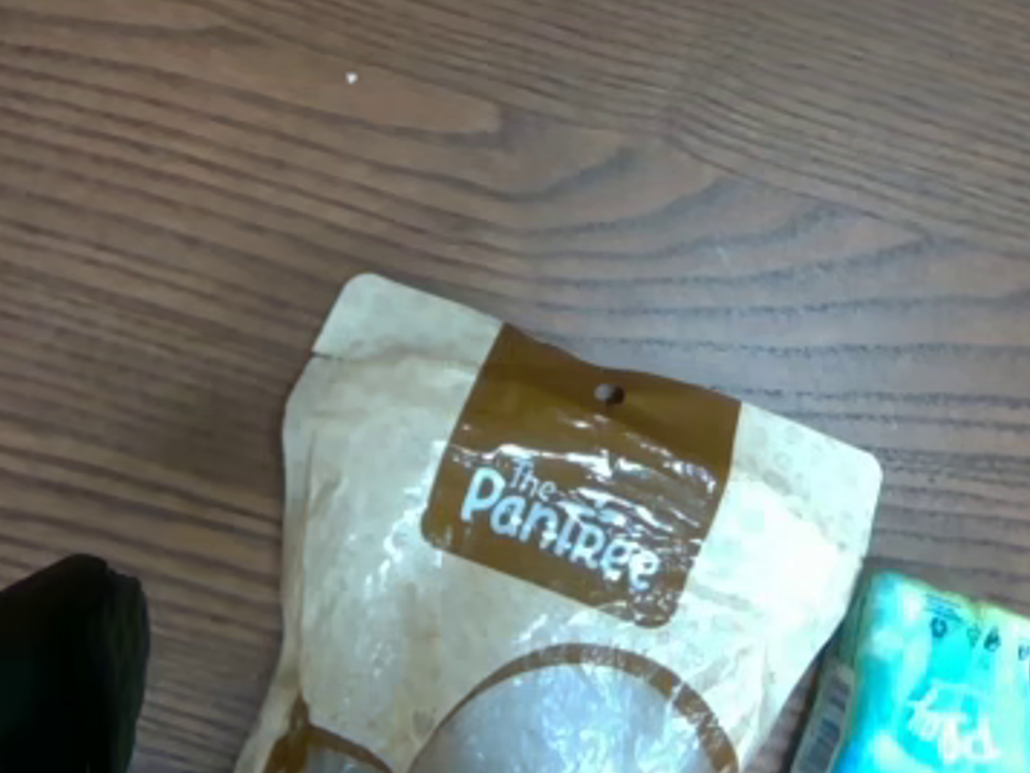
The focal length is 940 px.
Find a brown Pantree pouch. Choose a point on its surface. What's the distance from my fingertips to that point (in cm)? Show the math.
Where the fingertips would meet: pixel (574, 613), depth ~ 9.5 cm
Brown Pantree pouch: pixel (575, 535), depth ~ 23.0 cm
Forward = object depth - fingertip depth = 23.0 - 9.5 = 13.5 cm
Right of the fingertips ~ -0.1 cm
Down from the fingertips ~ 2.8 cm
Total distance = sqrt(forward**2 + right**2 + down**2) = sqrt(13.5**2 + (-0.1)**2 + 2.8**2) = 13.8 cm
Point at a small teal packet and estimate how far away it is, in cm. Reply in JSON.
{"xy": [921, 731], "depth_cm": 22.9}
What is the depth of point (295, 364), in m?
0.255
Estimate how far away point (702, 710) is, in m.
0.233
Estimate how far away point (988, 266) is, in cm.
28.0
